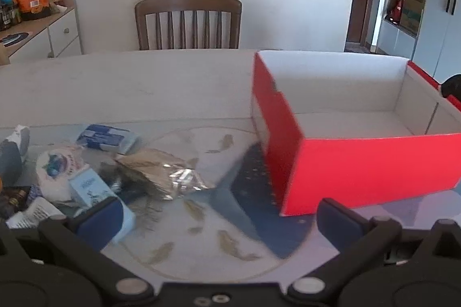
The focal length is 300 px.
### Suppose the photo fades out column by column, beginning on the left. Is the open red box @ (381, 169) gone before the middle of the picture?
no

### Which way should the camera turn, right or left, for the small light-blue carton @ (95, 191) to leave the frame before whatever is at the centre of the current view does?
right

